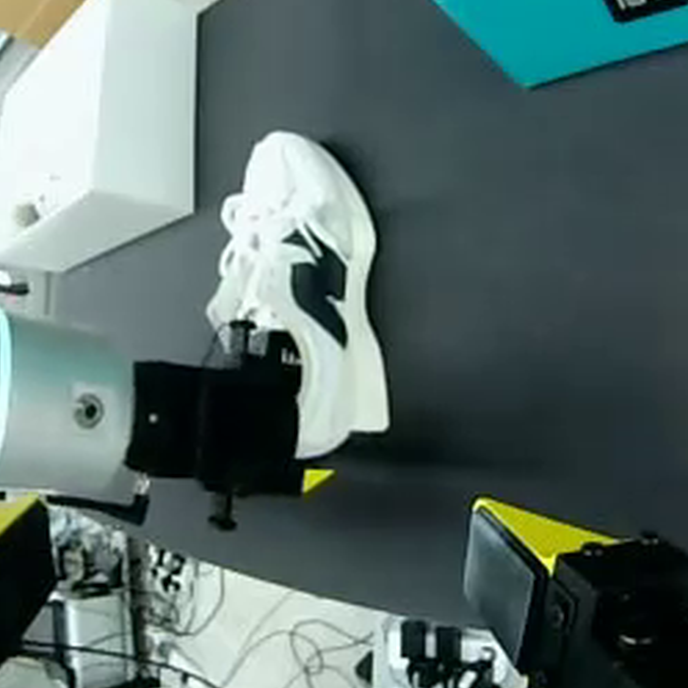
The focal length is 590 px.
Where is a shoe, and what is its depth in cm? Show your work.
Pixel: (302, 288)
Opposite edges: (209, 301), (367, 290)
Size in the image = sqrt((367 - 209)^2 + (301 - 290)^2) = 158 px
Real size: about 13.0 cm
Distance = focal length * real size / size in the image = 590 * 13.0 / 158 = 48.5 cm
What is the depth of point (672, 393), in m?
0.304
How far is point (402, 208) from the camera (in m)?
0.477
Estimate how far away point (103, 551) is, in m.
2.001
